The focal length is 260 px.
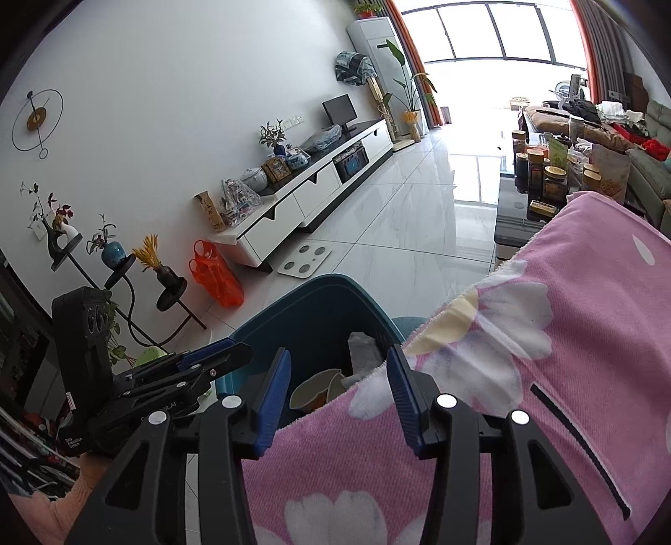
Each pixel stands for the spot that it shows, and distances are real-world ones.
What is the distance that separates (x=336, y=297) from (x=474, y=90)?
4.30 meters

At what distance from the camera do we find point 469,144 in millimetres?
2005

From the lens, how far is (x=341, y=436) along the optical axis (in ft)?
0.40

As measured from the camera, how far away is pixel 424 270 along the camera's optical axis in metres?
1.12

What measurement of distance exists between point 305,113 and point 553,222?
220.1 cm

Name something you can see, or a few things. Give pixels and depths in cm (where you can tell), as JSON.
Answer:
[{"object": "peel", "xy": [313, 394]}, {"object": "tissue", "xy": [363, 352], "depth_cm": 27.0}, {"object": "bin", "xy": [310, 310], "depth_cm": 29.8}]

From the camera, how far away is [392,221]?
4.838ft

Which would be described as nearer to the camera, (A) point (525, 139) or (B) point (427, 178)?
(A) point (525, 139)

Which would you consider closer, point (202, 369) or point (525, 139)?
point (202, 369)

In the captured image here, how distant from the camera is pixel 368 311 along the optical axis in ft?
0.81

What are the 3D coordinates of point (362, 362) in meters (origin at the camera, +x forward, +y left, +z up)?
(0.268, -0.026, -0.077)

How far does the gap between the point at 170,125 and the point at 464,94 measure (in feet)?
12.68

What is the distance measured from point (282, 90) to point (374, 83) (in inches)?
42.43

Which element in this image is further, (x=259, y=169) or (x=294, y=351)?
(x=259, y=169)

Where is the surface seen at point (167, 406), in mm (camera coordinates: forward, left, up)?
(105, 91, -62)

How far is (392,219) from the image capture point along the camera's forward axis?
149.0 cm

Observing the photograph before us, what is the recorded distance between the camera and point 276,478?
113mm

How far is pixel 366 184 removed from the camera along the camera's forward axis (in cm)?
197.1
